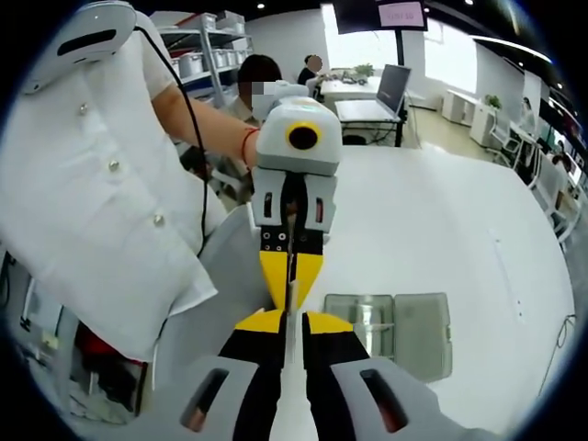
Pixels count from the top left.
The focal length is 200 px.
Relative to the camera, pixel 366,104 sits at a depth of 809 mm.
Relative to the camera, pixel 268,95 sits at a depth of 141 mm.
Relative to the camera, pixel 141,271 sits at a depth of 159 mm.
Relative to the camera, pixel 434,243 sits at a depth of 373 mm.
Relative to the camera, pixel 265,227 sits at a depth of 153 mm.
Relative to the camera, pixel 311,300 sits at a depth of 344 mm.
